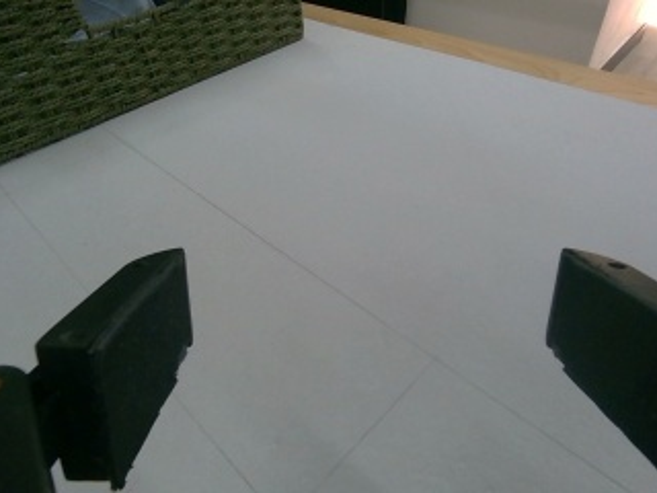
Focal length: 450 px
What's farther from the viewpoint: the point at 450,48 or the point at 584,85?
the point at 450,48
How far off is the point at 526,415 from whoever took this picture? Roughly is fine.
7 inches
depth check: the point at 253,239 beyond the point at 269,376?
yep
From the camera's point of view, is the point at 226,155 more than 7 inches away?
yep
